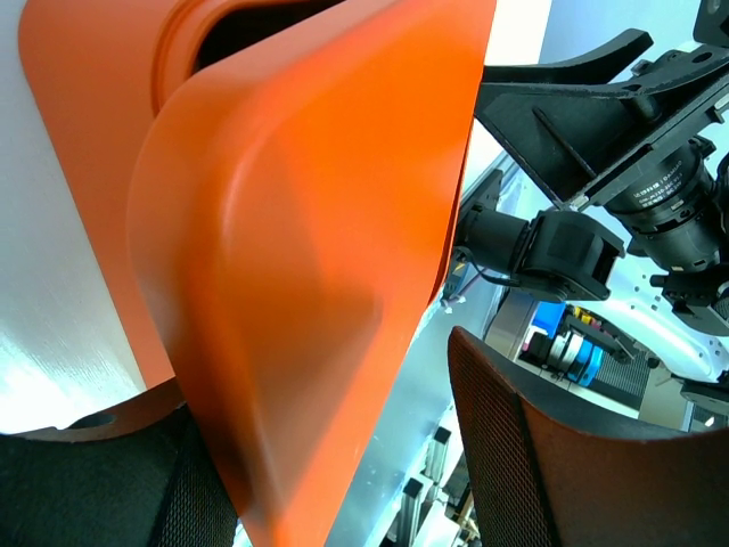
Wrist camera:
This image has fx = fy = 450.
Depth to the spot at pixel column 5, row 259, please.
About 4.9 inches from the camera.
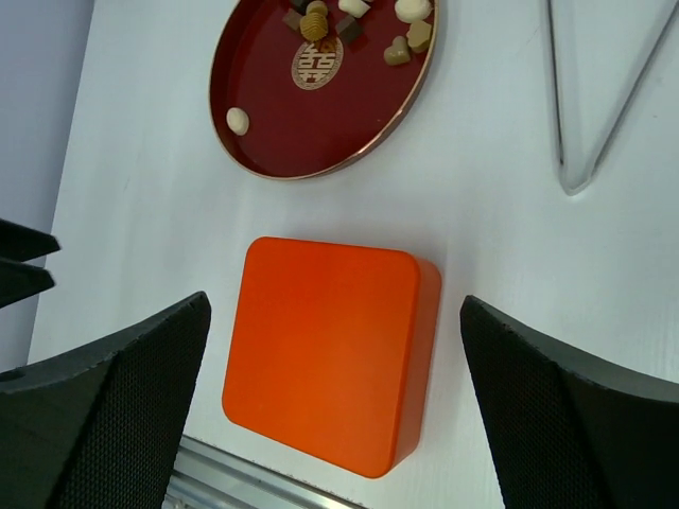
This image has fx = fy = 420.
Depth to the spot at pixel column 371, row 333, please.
About 13.2 inches from the camera.
